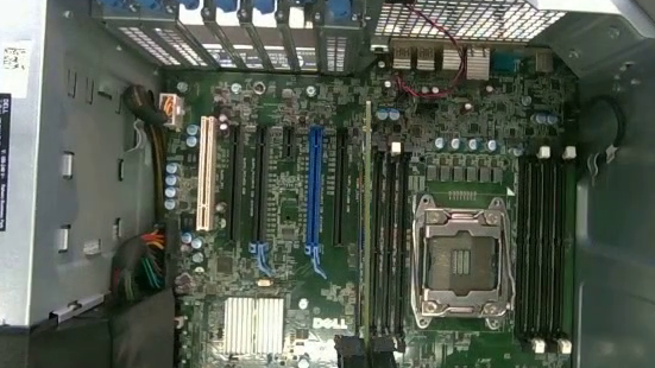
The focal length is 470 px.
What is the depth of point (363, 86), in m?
0.372
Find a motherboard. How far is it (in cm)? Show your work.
Position in the image: (356, 207)
Edge pixels: (181, 234), (572, 231)
Span in the image = sqrt((572 - 181)^2 + (234 - 231)^2) = 391 px
True span ≈ 30.6 cm
Depth = focal length * true span / span in the image = 470 * 30.6 / 391 = 36.8 cm
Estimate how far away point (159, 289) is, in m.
0.330
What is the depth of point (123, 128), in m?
0.308
